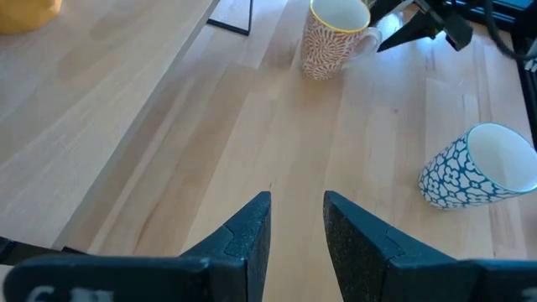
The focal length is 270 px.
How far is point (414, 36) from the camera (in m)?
0.39
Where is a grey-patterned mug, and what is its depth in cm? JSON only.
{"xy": [482, 172], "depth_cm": 27.8}
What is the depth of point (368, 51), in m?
0.42
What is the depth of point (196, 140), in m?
0.37
